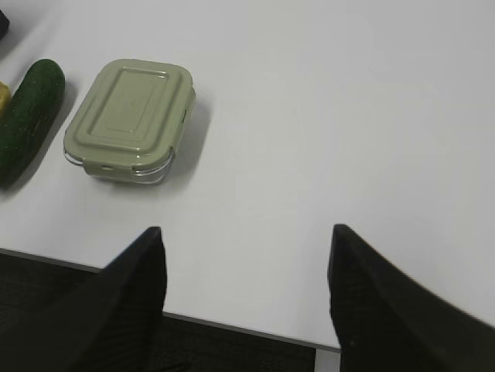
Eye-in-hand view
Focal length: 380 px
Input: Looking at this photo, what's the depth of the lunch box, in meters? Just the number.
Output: 0.371
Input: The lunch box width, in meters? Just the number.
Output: 0.107
